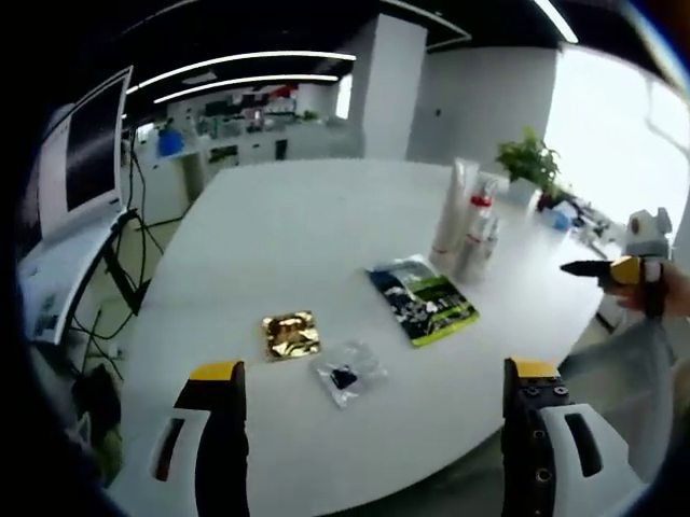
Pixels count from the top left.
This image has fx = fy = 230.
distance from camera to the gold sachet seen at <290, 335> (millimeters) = 243
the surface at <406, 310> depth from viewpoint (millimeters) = 291
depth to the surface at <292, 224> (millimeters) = 450
